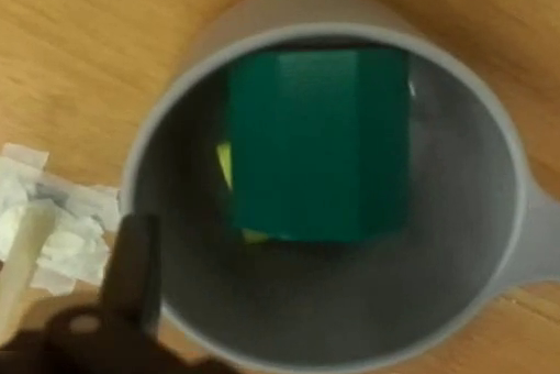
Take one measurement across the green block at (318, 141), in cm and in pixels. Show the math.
Real size ≈ 4.3 cm
Edge pixels: (318, 50), (318, 242)
Apparent size = 242 - 50 = 192 px
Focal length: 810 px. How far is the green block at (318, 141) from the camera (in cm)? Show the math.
Distance = focal length × real size / apparent size = 810 × 4.3 / 192 = 18.1 cm
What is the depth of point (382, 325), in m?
0.184
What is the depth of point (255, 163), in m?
0.176
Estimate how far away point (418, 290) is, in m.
0.186
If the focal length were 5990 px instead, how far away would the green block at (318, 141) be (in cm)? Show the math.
Distance = focal length × real size / apparent size = 5990 × 4.3 / 192 = 134.2 cm
